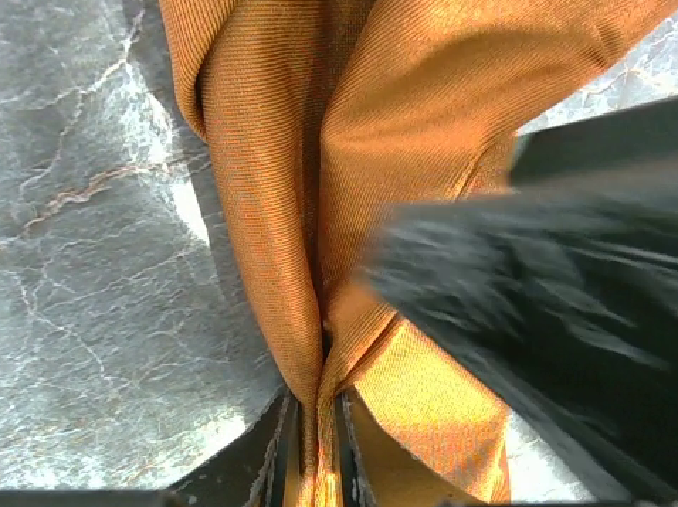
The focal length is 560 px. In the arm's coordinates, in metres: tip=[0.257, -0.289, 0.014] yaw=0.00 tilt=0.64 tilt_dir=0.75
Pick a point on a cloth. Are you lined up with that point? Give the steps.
Cloth: at (343, 101)
Spot straight below the gripper: (305, 385)
Offset right in the image ≈ 0.001 m
Offset up in the image ≈ 0.074 m
Image right, in the arm's axes = (cos(yaw), sin(yaw)) = (cos(0.00), sin(0.00)) = (1.000, 0.000)
Image up, in the arm's axes = (-sin(yaw), cos(yaw)) = (0.000, 1.000)
Move = offset right × image right + offset up × image up = 0.001 × (1.000, 0.000) + 0.074 × (0.000, 1.000) = (0.001, 0.074) m
Target = tip + move = (0.257, -0.289) + (0.001, 0.074) = (0.258, -0.215) m
Distance to move = √(0.001² + 0.074²) = 0.074 m
Lined up (within 0.02 m)? 0.074 ≥ 0.02, so no
